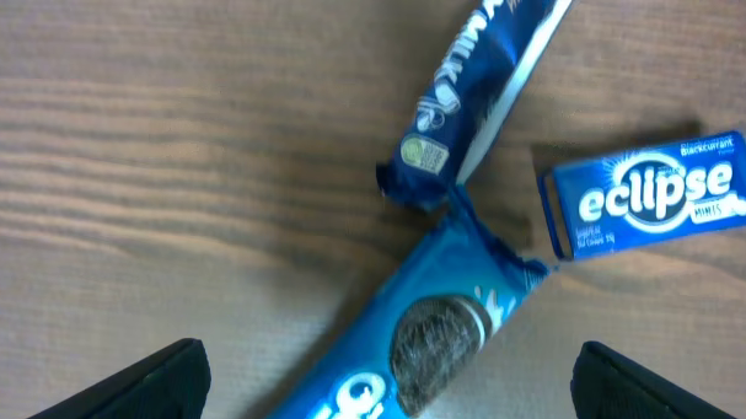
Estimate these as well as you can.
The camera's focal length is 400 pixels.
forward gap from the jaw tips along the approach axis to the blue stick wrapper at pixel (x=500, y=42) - 10.7 cm.
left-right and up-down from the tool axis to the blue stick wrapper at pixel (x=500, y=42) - 4.7 cm to the right, then 6.7 cm up.
